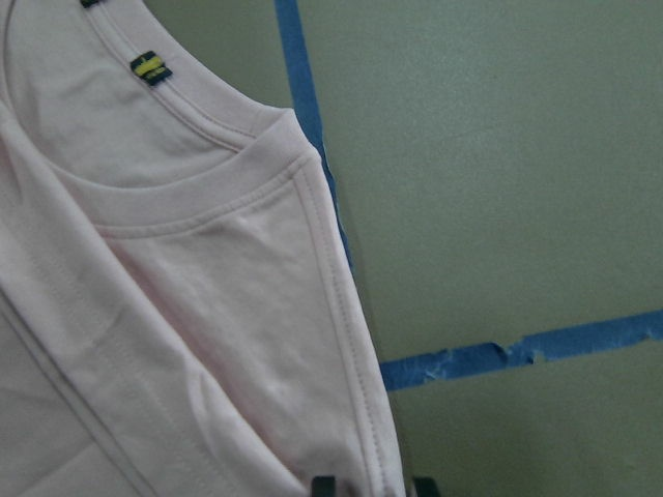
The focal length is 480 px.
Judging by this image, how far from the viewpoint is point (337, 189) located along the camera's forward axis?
0.187 metres

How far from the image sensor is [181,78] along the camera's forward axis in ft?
0.670

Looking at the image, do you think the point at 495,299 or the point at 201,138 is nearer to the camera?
the point at 495,299

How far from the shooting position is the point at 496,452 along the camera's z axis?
0.520ft

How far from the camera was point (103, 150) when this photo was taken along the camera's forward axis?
19.7 centimetres

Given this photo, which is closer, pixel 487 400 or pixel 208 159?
pixel 487 400

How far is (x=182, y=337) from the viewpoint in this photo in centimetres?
17.4

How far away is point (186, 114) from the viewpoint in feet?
0.655

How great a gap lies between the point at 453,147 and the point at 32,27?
19.5 cm

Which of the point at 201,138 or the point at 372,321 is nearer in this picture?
the point at 372,321

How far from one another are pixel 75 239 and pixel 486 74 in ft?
0.576

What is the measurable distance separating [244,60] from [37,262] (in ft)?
0.381

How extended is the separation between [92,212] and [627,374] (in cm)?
20.5

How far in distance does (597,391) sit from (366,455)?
0.266ft

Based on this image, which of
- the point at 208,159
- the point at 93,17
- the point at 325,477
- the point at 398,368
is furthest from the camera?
the point at 93,17

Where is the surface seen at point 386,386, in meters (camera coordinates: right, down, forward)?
(0.019, 0.048, 0.166)

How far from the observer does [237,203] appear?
0.187 m

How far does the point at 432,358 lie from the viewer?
0.550ft

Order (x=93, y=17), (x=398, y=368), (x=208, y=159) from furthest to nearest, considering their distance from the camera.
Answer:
(x=93, y=17) > (x=208, y=159) > (x=398, y=368)

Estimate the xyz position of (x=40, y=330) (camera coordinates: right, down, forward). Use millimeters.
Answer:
(-107, 31, 175)

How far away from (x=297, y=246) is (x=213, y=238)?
0.033 m

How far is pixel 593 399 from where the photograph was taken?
0.161 metres

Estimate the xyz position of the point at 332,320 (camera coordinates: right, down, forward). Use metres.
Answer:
(0.000, 0.026, 0.172)
